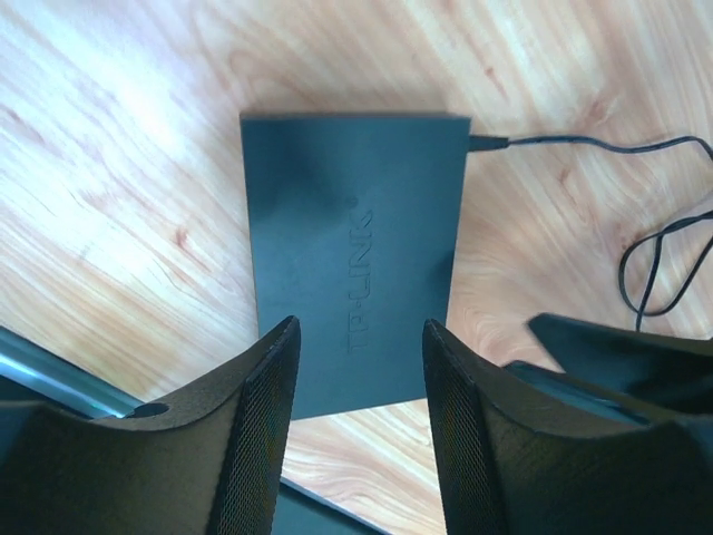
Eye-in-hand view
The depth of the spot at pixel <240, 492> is 78 millimeters.
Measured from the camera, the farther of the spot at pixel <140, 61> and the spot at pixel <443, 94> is the spot at pixel <443, 94>.
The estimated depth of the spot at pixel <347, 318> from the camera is 219 millimeters.
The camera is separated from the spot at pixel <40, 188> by 181 millimeters.
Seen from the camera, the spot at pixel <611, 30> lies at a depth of 216 millimeters.
